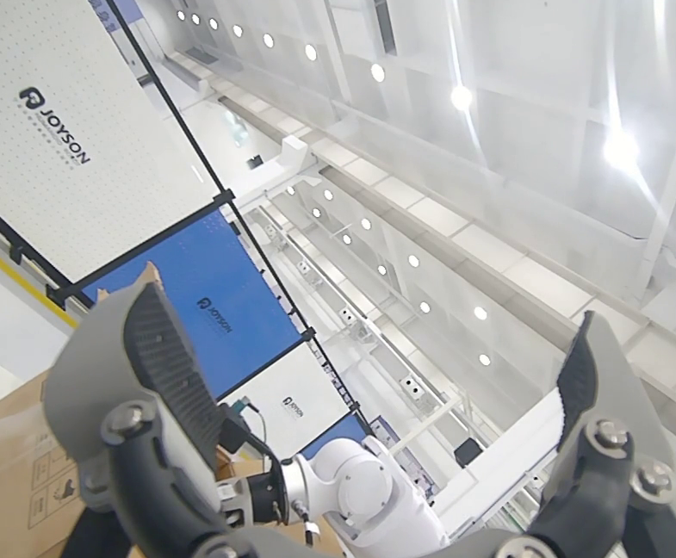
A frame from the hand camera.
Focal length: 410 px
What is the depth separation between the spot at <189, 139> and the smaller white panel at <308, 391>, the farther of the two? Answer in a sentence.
The camera's distance to the smaller white panel at <308, 391> is greater than its distance to the spot at <189, 139> by 5.3ft.
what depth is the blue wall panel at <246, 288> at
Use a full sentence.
The distance from the camera to the blue wall panel at <246, 288> comes out to 10.3ft.
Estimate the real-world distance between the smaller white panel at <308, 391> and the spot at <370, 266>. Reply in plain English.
Straight-line distance, the smaller white panel at <308, 391> to the spot at <370, 266>: 14.6ft.
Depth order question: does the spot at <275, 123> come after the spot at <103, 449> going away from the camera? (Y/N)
Y
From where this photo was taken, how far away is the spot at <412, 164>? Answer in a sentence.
The distance from the camera to the spot at <412, 164> is 21.4ft.
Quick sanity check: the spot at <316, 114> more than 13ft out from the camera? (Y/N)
Y
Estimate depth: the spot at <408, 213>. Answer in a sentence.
Along the camera's viewing axis, the spot at <408, 213> is 22.0ft out.
